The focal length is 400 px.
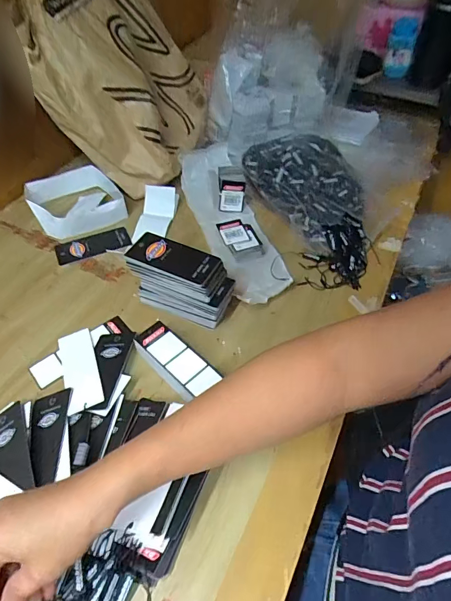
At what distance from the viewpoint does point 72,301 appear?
0.533 metres

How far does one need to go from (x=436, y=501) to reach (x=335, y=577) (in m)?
0.190

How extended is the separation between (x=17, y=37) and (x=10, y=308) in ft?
1.125

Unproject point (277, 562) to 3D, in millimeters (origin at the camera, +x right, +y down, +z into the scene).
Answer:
(44, 222, 338)

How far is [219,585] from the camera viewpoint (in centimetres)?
33.3

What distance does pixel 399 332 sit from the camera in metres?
0.275

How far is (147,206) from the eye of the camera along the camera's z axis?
0.634 metres

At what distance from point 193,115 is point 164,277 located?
1.327 feet

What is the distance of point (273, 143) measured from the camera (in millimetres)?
681

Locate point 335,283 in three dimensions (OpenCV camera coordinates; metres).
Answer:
(0.151, -0.024, 0.545)

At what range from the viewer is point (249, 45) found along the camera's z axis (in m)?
0.621

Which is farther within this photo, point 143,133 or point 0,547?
point 143,133

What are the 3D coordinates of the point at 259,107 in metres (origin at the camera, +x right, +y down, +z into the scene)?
(0.058, -0.334, 0.689)

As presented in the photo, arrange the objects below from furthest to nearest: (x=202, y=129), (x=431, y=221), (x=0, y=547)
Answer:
(x=431, y=221)
(x=202, y=129)
(x=0, y=547)

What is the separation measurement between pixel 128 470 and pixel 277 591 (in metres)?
0.175

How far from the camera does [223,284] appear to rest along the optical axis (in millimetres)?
476

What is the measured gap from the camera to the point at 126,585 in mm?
318

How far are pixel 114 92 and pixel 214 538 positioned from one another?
57.5 centimetres

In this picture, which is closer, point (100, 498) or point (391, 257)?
point (100, 498)

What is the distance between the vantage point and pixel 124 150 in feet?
2.001

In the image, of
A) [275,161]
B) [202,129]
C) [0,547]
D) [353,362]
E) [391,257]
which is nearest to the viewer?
[0,547]

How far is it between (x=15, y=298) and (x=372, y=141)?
699mm
